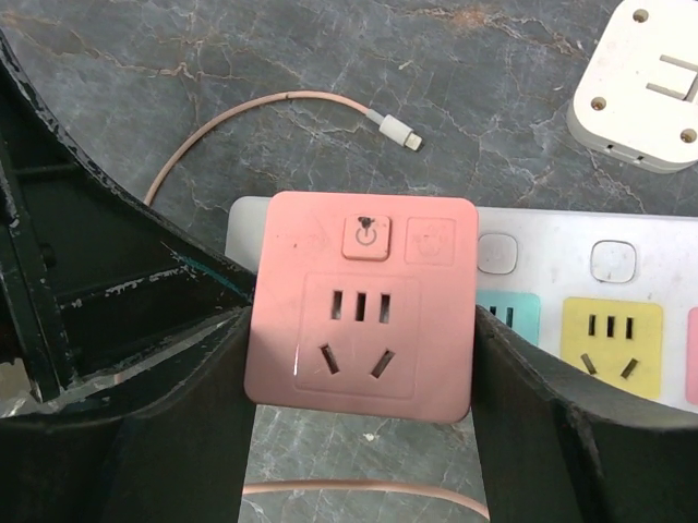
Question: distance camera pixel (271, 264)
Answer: About 13.1 centimeters.

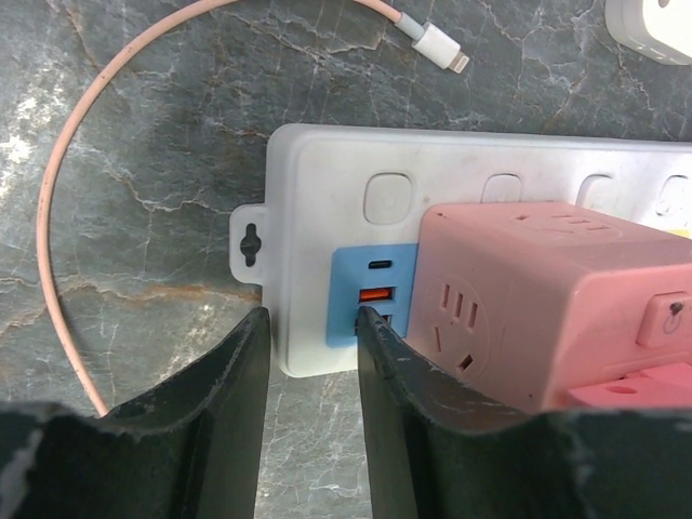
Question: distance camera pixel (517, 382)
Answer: About 11.1 centimeters.

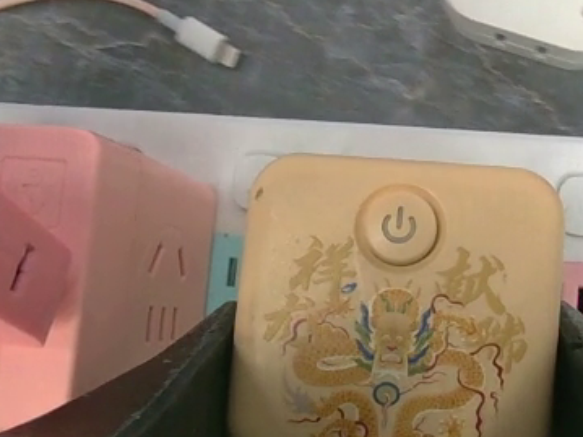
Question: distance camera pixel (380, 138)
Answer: About 18.7 centimeters.

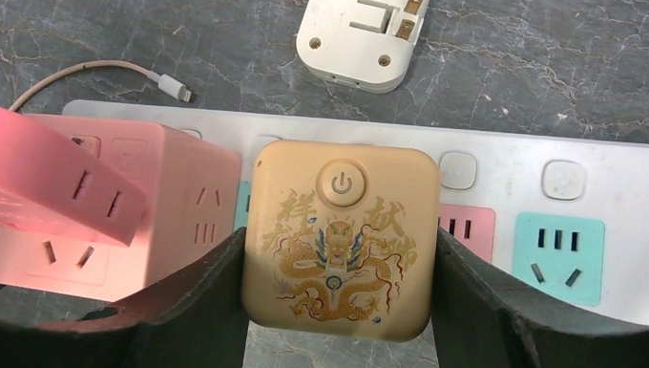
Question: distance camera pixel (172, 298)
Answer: About 8.5 centimeters.

